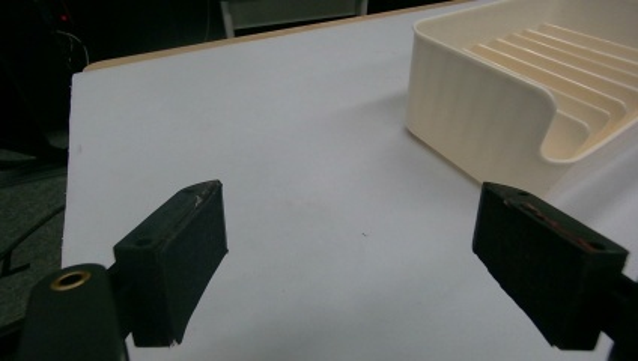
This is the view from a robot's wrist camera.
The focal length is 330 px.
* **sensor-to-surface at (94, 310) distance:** 2.1 inches
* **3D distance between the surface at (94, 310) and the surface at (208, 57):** 16.3 inches
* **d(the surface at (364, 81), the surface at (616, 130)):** 9.0 inches
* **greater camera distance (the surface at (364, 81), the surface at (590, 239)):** the surface at (364, 81)
